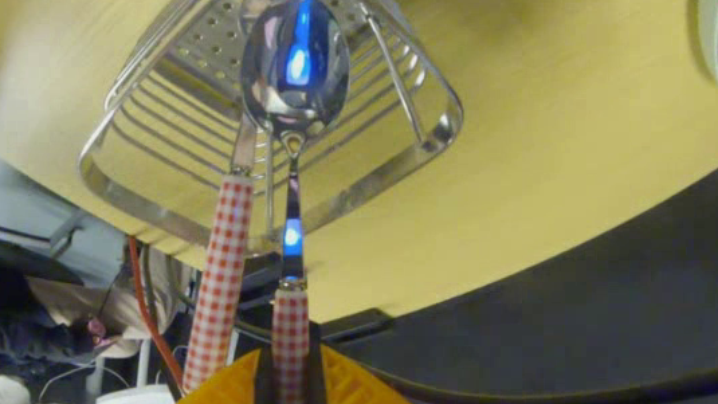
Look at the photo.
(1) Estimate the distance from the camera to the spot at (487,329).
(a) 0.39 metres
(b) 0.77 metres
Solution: (b) 0.77 metres
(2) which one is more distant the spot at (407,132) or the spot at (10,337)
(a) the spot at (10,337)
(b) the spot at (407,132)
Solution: (a) the spot at (10,337)
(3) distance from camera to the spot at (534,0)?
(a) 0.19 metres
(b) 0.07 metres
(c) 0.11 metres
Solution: (a) 0.19 metres
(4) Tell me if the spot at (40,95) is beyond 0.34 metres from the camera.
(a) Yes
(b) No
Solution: (b) No
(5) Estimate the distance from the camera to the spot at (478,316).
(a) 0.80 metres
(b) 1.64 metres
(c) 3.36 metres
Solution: (a) 0.80 metres
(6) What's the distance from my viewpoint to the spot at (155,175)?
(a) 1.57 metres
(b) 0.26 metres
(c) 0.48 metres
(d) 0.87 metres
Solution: (b) 0.26 metres
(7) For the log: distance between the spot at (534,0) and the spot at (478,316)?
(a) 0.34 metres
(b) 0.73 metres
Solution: (b) 0.73 metres
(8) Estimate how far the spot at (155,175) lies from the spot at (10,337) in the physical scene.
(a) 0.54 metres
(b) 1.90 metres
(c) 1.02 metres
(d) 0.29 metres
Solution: (a) 0.54 metres
